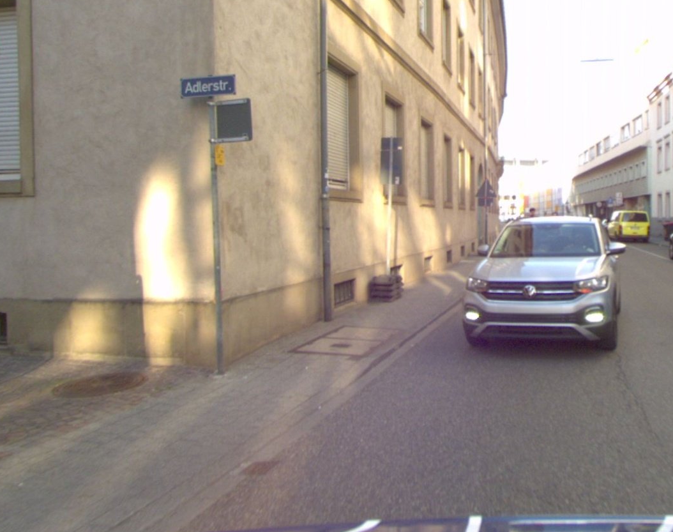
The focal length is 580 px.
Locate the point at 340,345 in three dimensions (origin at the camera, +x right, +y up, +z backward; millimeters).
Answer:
(136, -1032, -7914)

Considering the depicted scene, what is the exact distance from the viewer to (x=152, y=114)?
6547 millimetres

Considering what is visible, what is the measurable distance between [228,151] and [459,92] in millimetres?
15109

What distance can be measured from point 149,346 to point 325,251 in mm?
2812

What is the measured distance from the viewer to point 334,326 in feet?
30.1

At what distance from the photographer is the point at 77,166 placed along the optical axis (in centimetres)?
700

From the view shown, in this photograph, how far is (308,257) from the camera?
8508 mm

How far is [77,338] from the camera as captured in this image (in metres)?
7.14

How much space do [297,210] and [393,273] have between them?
4733 mm

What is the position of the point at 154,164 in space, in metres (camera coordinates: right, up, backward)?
(-1.78, 1.07, -6.62)

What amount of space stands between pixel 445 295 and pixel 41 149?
24.9 feet

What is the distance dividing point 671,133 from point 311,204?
3154 centimetres

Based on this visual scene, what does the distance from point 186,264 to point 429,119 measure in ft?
32.9

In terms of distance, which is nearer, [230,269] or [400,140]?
[230,269]

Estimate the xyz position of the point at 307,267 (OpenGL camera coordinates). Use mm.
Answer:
(-318, -12, -8445)

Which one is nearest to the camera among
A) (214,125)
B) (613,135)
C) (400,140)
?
(214,125)

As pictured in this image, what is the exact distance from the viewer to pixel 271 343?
7502mm

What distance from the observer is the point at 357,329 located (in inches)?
350

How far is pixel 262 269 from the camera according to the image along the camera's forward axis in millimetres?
7382

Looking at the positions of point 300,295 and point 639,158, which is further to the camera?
point 639,158

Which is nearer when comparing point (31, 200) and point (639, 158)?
point (31, 200)

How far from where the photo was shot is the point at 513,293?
20.2ft

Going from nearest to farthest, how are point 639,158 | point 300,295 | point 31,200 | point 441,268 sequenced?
point 31,200 < point 300,295 < point 441,268 < point 639,158
